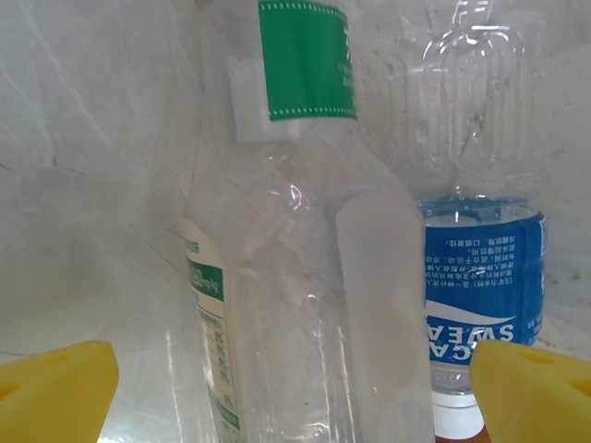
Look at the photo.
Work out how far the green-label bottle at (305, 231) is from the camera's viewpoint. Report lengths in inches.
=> 3.2 in
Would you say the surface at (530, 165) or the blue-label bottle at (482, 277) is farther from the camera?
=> The surface at (530, 165)
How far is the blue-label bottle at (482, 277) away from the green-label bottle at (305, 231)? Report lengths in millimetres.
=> 62 mm
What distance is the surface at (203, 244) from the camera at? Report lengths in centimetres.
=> 8.5 cm
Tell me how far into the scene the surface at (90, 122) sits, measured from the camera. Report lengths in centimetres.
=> 10.4 cm
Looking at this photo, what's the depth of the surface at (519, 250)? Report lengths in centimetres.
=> 10.8 cm
